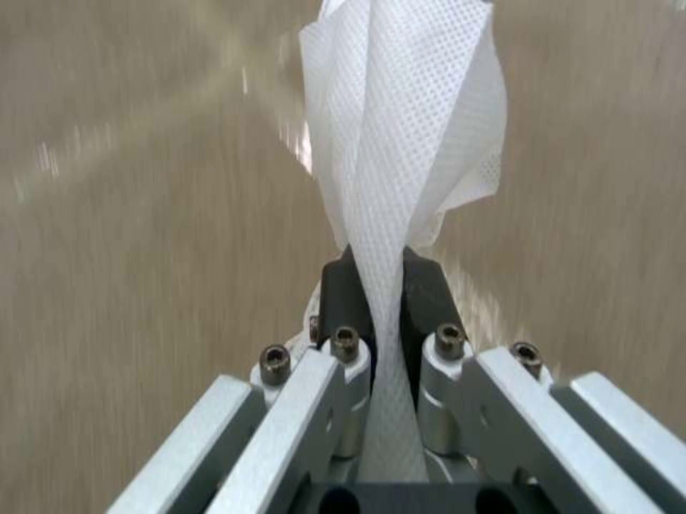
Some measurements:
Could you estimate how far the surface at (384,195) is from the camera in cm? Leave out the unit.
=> 12.5
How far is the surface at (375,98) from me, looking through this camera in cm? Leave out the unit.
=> 12.8
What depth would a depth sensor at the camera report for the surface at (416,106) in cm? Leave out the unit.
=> 12.5
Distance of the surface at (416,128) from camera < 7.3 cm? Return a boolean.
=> false
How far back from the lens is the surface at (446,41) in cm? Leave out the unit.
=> 12.6
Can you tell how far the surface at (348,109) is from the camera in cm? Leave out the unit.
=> 13.9
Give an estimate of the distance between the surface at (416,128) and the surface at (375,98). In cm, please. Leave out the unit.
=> 1.7
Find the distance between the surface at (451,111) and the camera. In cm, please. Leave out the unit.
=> 12.5
